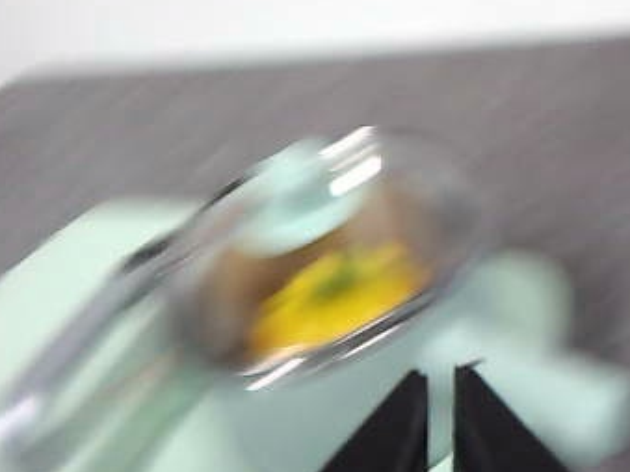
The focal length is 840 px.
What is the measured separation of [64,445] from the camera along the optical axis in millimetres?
418

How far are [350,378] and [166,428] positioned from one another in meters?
0.153

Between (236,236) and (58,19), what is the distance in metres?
0.710

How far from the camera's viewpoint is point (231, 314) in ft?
1.405

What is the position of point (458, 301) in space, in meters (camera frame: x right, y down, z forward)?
(0.061, 0.028, 0.355)

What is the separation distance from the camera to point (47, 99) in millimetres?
1033

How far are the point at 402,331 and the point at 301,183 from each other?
0.079m

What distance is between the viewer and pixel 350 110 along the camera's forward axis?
78.6cm

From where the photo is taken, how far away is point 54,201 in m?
0.826

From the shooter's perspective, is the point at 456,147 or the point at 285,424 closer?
the point at 285,424

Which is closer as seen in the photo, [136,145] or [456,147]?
[456,147]

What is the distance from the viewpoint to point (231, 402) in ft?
1.169

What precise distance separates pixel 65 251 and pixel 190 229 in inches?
6.76

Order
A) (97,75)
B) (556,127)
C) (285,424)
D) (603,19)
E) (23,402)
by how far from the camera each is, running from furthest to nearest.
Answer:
(97,75), (603,19), (556,127), (23,402), (285,424)

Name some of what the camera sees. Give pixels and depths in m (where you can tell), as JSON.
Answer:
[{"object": "pumpkin", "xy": [331, 288], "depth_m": 0.425}, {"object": "glass lid", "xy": [326, 240]}]

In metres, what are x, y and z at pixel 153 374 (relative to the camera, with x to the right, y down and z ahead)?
(-0.082, 0.071, 0.455)

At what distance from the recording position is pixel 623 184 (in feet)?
1.893

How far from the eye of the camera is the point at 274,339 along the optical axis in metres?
0.418
